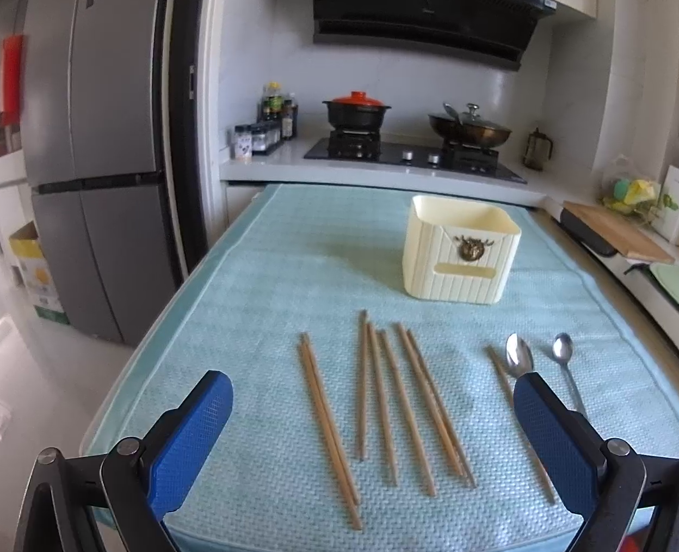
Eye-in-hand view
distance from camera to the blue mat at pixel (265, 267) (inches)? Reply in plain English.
I'd estimate 22.5 inches.

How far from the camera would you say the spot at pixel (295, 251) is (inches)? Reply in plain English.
Roughly 24.5 inches.

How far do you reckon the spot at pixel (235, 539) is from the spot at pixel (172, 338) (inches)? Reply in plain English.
I get 10.9 inches.

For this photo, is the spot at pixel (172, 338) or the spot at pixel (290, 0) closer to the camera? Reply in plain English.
I'd say the spot at pixel (172, 338).

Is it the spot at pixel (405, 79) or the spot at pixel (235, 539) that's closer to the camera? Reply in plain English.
Should be the spot at pixel (235, 539).

